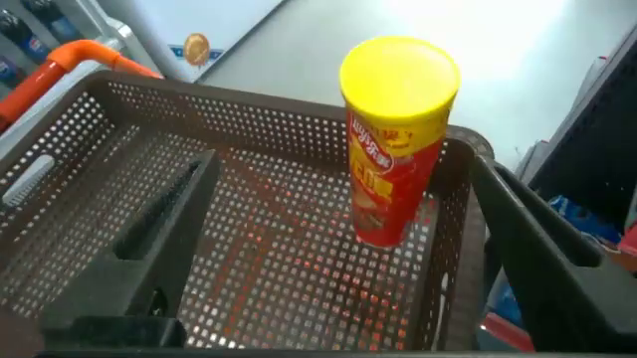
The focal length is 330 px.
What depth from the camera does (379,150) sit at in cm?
20.8

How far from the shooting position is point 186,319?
1.086 ft

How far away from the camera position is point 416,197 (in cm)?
25.9

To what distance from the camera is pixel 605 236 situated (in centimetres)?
50.0

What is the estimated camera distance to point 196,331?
325 mm

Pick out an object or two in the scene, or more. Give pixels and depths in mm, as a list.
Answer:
- can (393,149): 202 mm

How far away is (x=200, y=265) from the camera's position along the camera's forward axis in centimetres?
36.5
